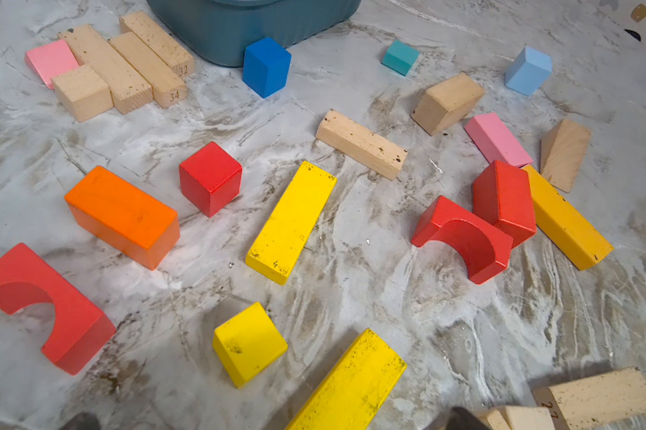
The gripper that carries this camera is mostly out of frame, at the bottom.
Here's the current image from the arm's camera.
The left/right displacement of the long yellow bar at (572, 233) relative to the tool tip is twenty-three centimetres to the right.
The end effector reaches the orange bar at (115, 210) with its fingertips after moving nine centimetres to the left, one centimetre up and eleven centimetres forward.
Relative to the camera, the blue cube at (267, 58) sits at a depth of twenty-eight centimetres.
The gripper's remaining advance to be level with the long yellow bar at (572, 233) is eighteen centimetres.
